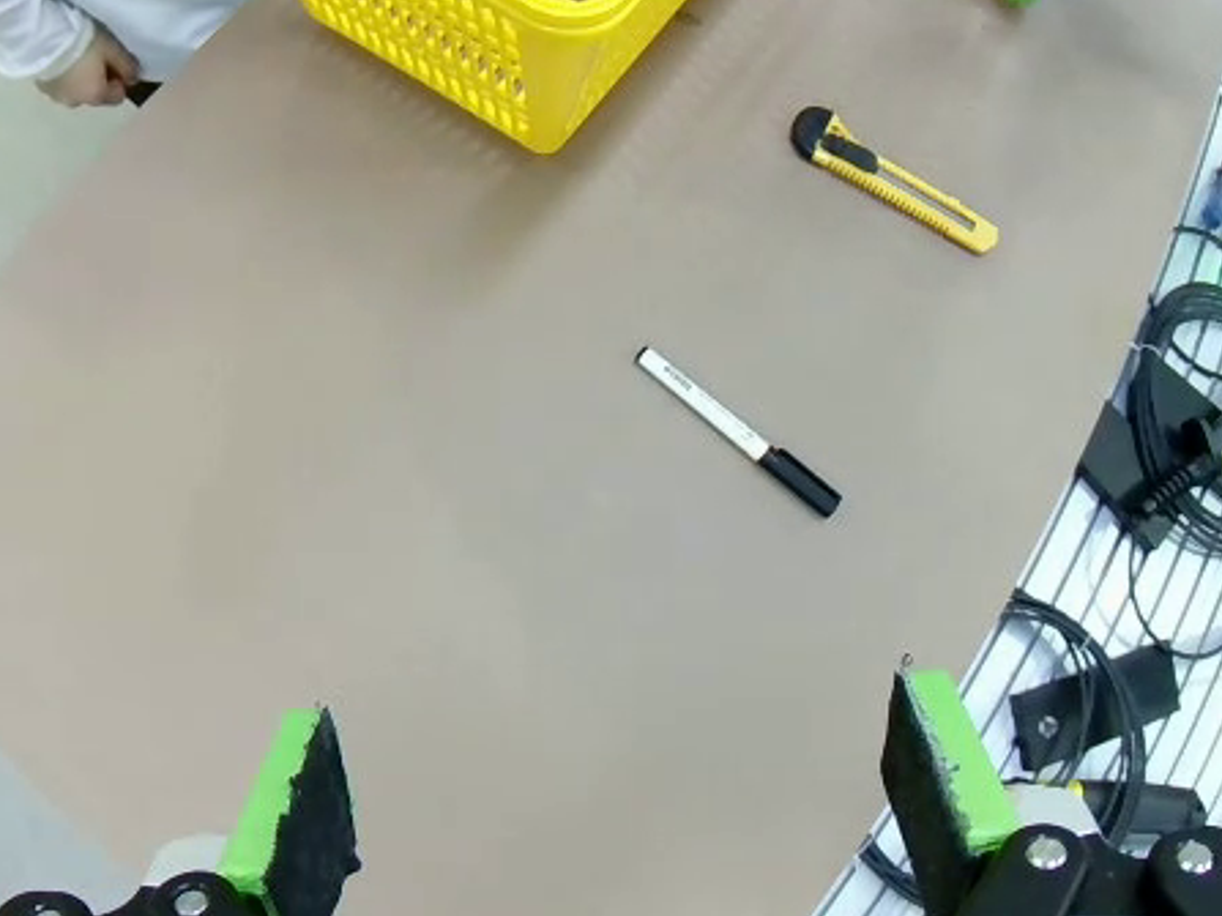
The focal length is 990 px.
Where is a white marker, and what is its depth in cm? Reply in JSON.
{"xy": [802, 482], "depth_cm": 52.0}
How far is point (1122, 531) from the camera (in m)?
0.68
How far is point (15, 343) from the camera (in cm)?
52.8
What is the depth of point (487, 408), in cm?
53.1
